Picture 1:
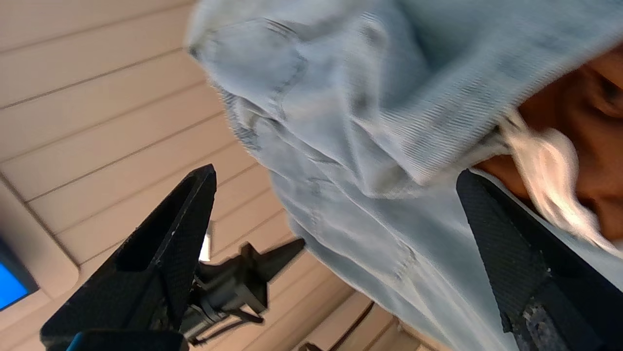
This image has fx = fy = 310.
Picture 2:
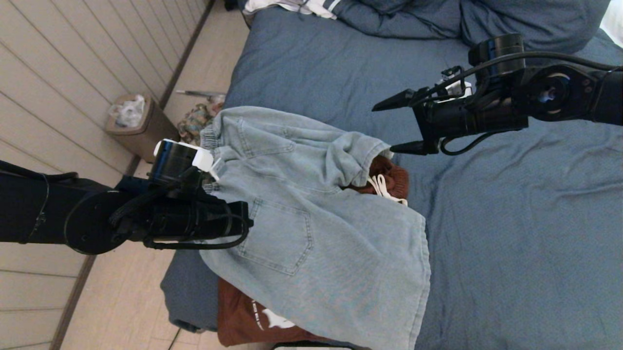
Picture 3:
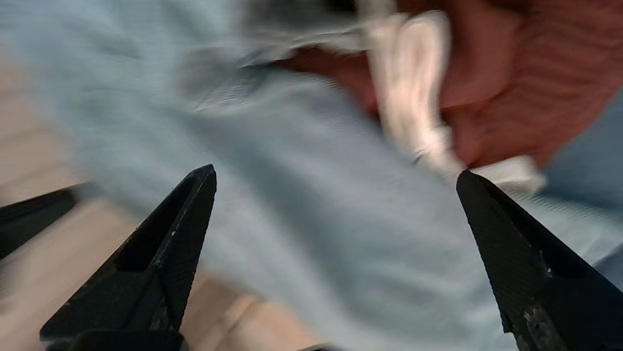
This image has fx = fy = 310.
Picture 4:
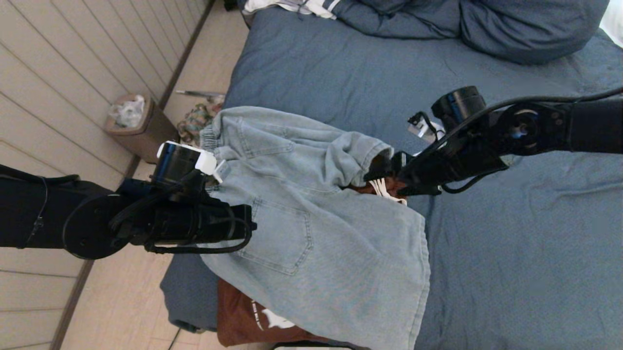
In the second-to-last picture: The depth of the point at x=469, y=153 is 14 cm.
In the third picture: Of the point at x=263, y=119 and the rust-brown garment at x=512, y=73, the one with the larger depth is the point at x=263, y=119.
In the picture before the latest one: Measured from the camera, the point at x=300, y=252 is 24 cm away.
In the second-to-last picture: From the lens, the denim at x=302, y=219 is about 23 cm away.
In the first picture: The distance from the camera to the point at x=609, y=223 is 17 cm.
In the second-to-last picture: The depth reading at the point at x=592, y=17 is 10 cm.
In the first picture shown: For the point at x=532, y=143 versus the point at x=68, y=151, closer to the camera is the point at x=532, y=143.
